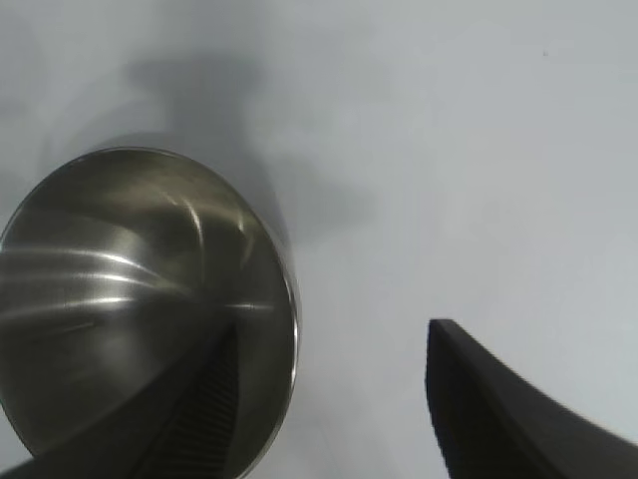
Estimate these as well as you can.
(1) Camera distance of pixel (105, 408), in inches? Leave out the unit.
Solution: 13.4
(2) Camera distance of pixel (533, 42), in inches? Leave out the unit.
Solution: 13.2
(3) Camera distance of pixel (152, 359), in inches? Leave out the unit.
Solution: 14.4
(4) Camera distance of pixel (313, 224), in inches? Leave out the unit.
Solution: 14.0
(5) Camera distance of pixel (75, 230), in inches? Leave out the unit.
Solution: 13.3
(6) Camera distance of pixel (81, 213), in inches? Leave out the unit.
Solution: 13.1
